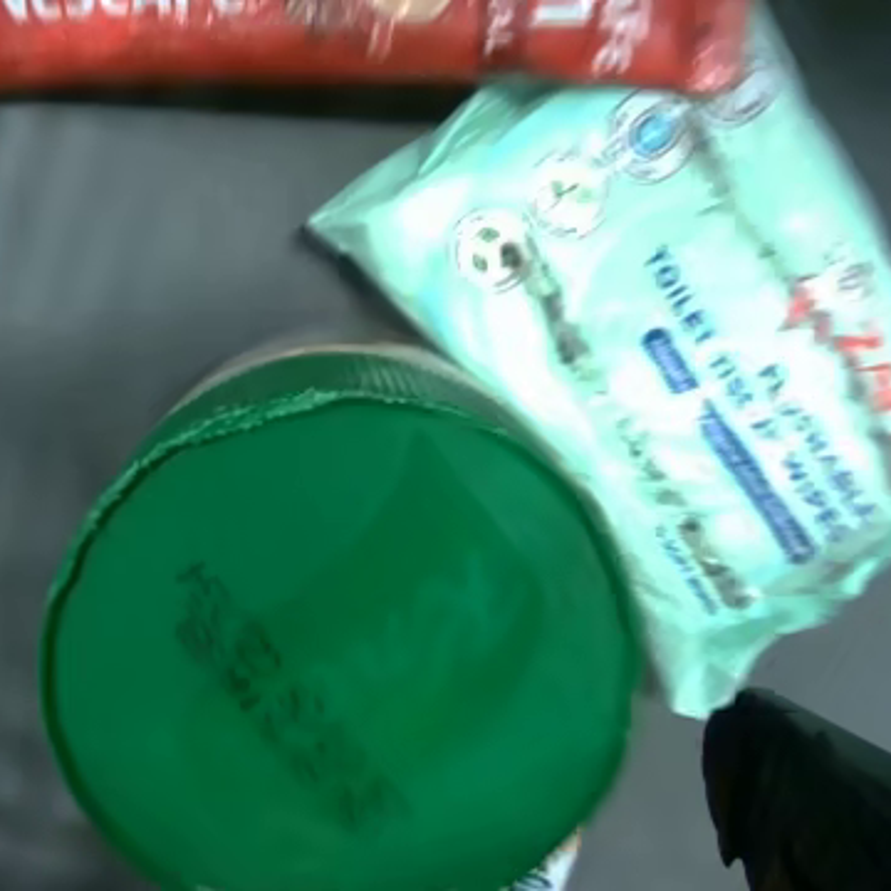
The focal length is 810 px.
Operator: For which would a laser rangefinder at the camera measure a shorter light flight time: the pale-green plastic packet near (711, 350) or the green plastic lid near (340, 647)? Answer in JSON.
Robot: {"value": "the green plastic lid"}
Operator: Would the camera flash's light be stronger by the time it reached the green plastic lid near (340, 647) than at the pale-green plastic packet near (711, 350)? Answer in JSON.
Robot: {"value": "yes"}
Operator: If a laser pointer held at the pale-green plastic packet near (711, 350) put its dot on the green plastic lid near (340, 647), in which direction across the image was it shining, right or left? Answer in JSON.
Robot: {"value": "left"}
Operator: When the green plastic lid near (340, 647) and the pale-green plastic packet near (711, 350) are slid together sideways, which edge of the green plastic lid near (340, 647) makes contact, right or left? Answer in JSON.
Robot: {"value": "right"}
